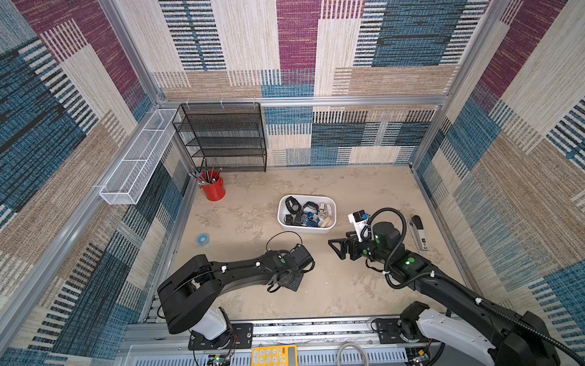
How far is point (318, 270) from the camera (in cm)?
89.0
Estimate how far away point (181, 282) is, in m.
0.460
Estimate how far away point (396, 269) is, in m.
0.598
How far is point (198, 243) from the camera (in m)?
0.953
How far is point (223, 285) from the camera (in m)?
0.466
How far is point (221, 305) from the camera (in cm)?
81.3
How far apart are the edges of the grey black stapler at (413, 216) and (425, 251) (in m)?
0.144
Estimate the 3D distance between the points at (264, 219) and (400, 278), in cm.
61.6
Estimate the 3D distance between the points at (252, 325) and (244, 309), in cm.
6.2
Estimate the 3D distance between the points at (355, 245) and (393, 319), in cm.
31.1
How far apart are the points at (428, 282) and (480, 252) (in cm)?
46.8
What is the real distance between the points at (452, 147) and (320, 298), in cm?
81.8
